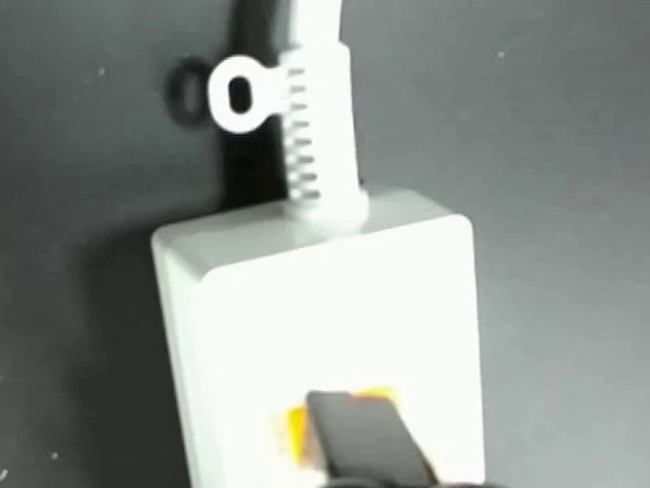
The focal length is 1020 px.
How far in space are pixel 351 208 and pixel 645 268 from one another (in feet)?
0.285

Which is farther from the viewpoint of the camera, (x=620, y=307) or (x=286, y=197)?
(x=620, y=307)

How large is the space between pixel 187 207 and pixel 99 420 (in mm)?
47

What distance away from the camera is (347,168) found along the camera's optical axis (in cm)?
18.5

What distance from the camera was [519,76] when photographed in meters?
0.218

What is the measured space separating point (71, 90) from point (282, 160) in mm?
43

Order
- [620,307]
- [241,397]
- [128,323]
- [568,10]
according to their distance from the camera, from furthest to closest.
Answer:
1. [620,307]
2. [568,10]
3. [128,323]
4. [241,397]

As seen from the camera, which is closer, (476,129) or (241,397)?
(241,397)

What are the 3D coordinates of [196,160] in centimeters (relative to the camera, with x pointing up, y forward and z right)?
(1.6, 19.6, -2.5)

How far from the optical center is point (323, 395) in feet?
0.541

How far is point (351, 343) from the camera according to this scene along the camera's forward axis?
17.8 centimetres

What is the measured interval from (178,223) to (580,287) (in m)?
0.094

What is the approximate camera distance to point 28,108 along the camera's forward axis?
0.183 m

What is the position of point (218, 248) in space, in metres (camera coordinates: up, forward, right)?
(-0.001, 0.176, -0.019)

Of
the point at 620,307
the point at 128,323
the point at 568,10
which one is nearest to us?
the point at 128,323

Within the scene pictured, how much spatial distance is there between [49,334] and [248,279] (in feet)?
0.161

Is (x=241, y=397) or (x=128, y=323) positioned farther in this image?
(x=128, y=323)

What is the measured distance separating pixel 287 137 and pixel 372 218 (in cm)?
2.1

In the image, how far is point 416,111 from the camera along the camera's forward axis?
21.1 centimetres

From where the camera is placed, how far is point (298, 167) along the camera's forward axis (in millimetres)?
183

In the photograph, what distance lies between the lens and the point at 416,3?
0.678 ft

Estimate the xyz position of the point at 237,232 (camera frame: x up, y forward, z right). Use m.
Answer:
(0.002, 0.185, -0.016)

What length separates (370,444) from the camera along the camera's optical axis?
14.8 cm
